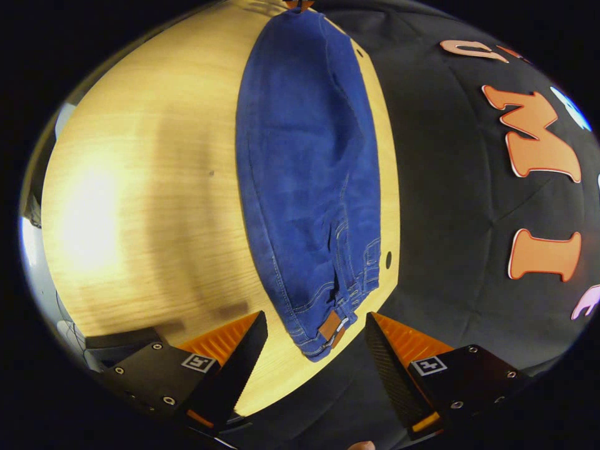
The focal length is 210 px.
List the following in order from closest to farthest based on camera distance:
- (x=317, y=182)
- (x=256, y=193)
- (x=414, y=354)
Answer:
1. (x=414, y=354)
2. (x=256, y=193)
3. (x=317, y=182)

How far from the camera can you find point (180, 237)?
0.12 m

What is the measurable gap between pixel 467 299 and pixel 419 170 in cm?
46.7

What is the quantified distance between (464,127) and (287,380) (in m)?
0.75

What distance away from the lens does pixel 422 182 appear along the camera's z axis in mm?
496

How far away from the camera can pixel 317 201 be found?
0.22 m

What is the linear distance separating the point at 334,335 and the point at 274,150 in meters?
0.24

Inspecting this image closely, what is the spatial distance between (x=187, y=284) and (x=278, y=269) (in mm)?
81

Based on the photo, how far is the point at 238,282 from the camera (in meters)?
0.15

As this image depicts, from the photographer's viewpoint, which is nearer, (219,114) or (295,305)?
(219,114)

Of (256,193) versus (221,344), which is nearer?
(221,344)

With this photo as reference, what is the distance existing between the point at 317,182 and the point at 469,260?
0.52 metres

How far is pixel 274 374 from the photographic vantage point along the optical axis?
172mm

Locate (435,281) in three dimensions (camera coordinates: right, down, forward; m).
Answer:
(0.408, 0.194, 0.481)

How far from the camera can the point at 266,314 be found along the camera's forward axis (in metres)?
0.17

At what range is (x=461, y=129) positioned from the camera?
36.3cm

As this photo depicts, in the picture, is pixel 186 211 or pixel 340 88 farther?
pixel 340 88

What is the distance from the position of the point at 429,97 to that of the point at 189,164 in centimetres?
69.6

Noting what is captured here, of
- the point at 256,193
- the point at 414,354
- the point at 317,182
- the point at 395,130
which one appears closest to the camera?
the point at 414,354

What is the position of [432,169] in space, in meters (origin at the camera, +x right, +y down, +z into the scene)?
(0.377, -0.185, 0.462)

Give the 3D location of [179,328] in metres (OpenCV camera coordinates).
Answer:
(-0.092, 0.085, 0.109)

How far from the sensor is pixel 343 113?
0.24m

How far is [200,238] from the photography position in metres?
0.13
